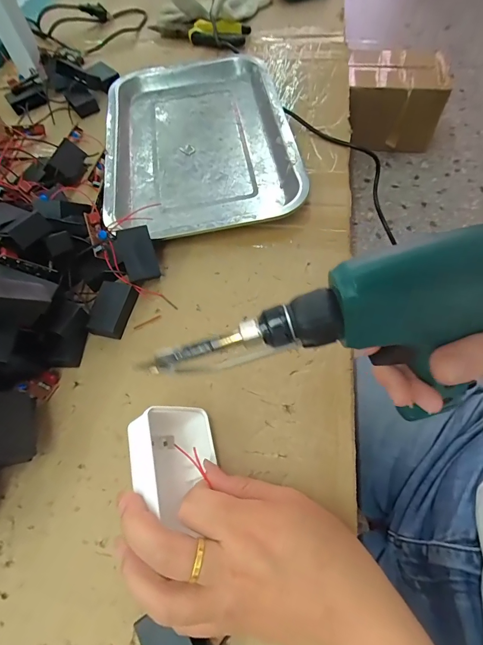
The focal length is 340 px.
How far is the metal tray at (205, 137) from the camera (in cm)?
40.3
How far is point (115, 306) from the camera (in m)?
0.300
